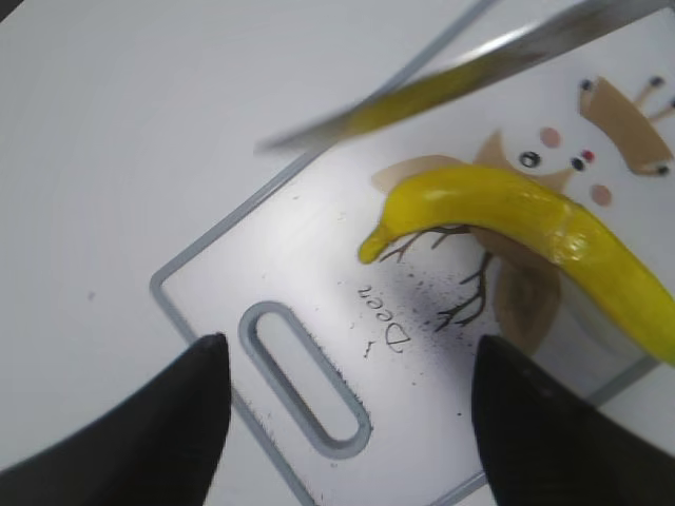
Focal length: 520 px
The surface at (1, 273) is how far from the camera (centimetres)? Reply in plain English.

Looks like 35.7 cm.

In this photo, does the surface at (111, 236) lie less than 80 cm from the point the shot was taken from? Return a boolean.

True

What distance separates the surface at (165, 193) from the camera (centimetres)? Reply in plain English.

I'd say 34.1 cm.

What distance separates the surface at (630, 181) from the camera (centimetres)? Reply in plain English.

It's 30.1 cm away.

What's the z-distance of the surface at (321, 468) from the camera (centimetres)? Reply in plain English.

Maybe 32.6 cm.

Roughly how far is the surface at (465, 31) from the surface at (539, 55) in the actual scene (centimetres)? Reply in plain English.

Best guess: 4.5 cm.

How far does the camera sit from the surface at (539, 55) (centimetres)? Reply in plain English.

Close to 30.6 cm.

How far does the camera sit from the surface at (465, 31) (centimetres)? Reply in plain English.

The camera is 31.2 cm from the surface at (465, 31).

